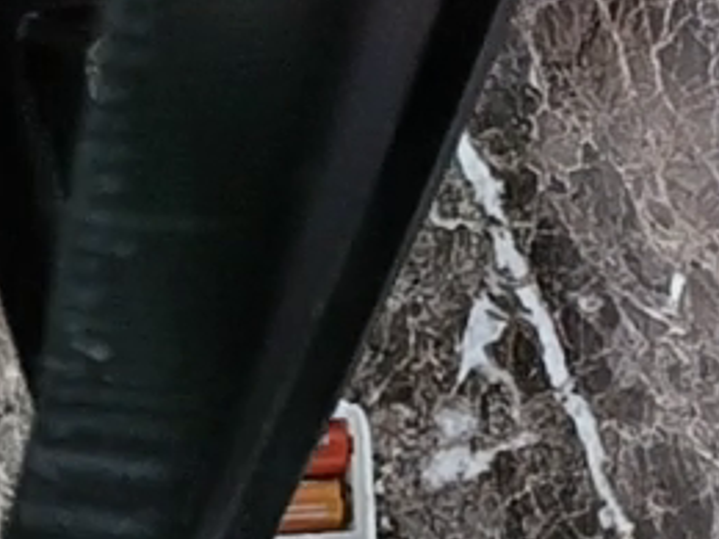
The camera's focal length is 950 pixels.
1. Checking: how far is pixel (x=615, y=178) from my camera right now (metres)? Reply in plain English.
In this image, the depth of pixel (x=615, y=178) is roughly 0.232 m.
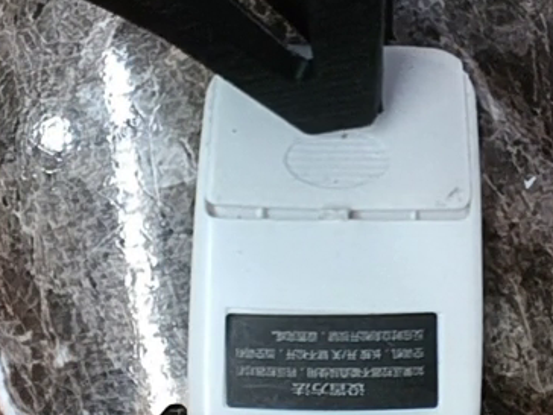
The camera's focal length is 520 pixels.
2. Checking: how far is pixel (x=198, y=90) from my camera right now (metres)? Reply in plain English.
In this image, the depth of pixel (x=198, y=90) is roughly 0.118 m.
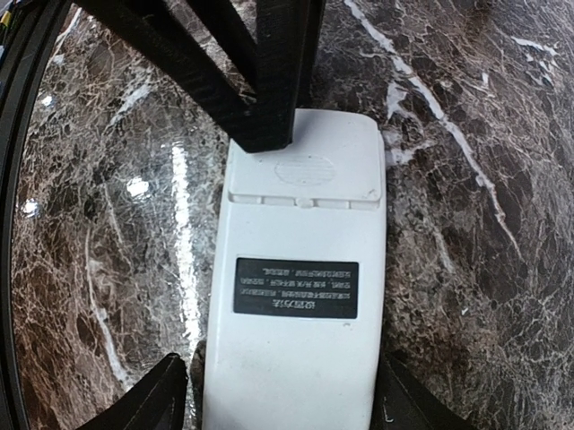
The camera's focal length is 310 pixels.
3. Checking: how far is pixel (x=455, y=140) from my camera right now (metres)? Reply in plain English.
In this image, the depth of pixel (x=455, y=140) is roughly 0.113 m.
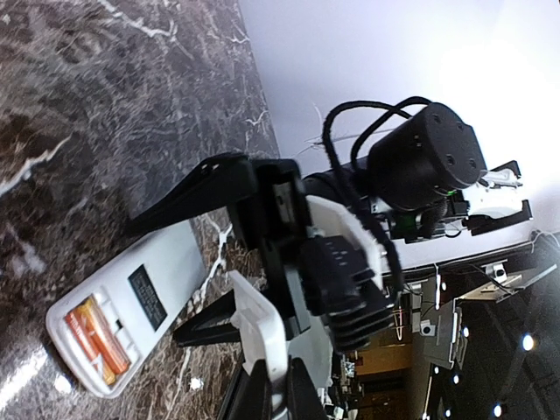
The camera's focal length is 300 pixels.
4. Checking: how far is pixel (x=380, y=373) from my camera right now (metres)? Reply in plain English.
In this image, the depth of pixel (x=380, y=373) is roughly 3.878 m.
